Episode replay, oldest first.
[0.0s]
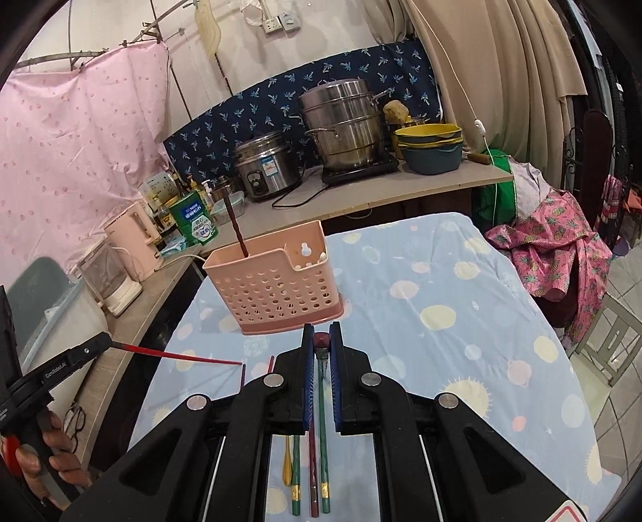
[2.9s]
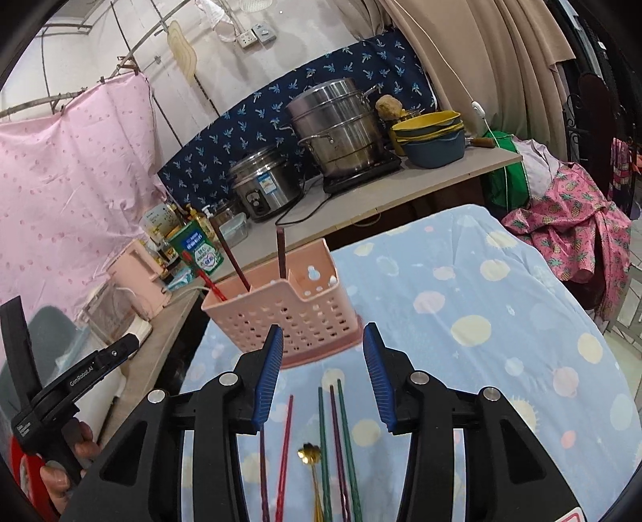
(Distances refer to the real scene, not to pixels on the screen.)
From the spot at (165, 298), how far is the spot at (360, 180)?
76.8 cm

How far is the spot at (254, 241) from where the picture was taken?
84.1 cm

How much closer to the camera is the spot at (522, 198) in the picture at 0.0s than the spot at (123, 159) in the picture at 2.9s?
17.3 cm

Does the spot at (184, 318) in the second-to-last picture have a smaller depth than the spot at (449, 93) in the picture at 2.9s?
yes

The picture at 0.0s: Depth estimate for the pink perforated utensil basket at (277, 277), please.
34.9 cm

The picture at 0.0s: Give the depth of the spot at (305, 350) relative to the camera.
9.6 cm

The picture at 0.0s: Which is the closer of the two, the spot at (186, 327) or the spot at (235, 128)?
the spot at (186, 327)

